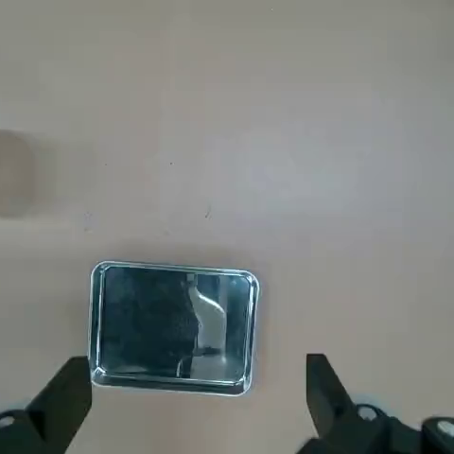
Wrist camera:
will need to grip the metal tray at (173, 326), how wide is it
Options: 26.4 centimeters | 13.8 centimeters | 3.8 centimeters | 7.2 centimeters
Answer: 26.4 centimeters
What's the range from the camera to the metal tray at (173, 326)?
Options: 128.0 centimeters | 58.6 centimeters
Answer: 58.6 centimeters
